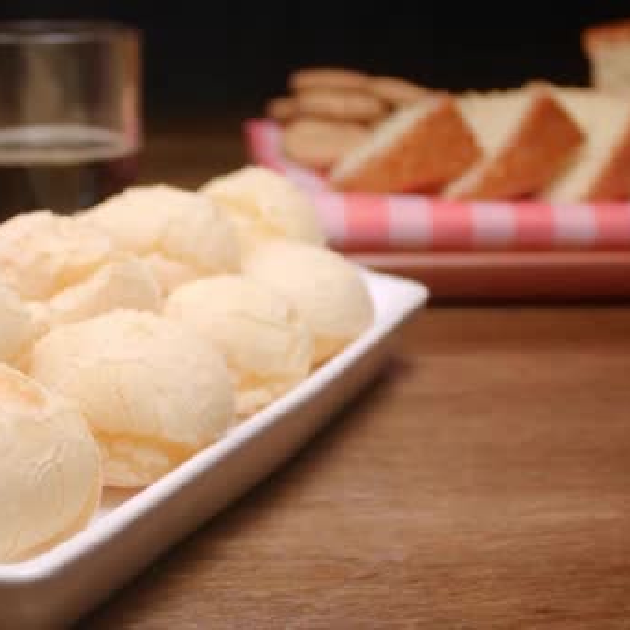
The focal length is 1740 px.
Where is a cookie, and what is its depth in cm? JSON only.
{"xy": [341, 105], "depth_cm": 89.9}
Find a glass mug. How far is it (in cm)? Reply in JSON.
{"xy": [21, 118], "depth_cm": 71.3}
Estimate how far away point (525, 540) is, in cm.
51.5
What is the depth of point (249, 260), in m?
0.590
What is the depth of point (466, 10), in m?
1.187
